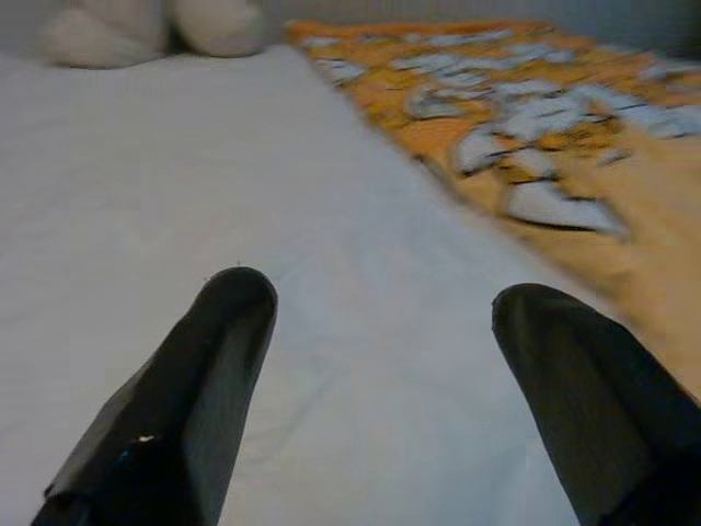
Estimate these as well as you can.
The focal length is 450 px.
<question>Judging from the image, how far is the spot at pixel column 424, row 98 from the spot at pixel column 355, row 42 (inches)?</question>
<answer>17.2 in</answer>
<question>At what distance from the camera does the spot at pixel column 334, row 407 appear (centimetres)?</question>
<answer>27.8 cm</answer>
